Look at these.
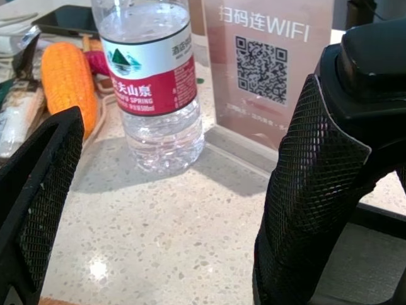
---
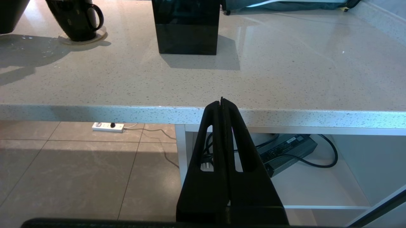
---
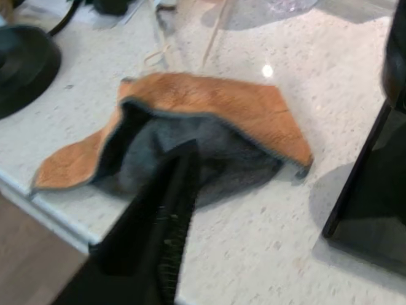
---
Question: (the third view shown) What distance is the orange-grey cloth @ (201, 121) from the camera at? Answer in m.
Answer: 0.304

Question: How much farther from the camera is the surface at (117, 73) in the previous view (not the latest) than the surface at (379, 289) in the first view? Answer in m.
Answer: 0.150

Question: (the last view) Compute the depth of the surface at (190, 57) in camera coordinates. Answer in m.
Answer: 0.416

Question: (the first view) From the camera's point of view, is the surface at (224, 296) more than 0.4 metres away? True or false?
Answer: false

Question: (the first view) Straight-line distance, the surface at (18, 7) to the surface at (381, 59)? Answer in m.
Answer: 0.738

